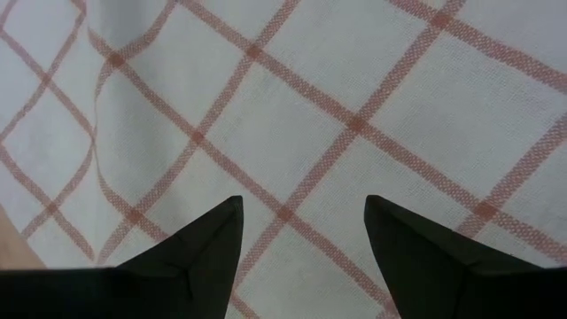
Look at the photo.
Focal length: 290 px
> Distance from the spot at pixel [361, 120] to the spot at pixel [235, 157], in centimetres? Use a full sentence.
The 3D distance between the spot at pixel [235, 157] and the spot at pixel [361, 120] comes to 7.0 cm.
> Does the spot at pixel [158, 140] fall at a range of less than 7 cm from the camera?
No
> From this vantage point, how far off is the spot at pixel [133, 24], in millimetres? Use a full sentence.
From the lens, the spot at pixel [133, 24] is about 180 mm away.
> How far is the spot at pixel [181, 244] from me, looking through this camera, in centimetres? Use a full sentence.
In this image, the depth of the spot at pixel [181, 244] is roughly 6.6 cm.
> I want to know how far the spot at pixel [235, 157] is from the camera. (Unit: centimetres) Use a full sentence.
The distance from the camera to the spot at pixel [235, 157] is 15.9 cm.
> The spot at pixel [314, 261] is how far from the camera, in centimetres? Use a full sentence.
Along the camera's viewing axis, the spot at pixel [314, 261] is 14.5 cm out.
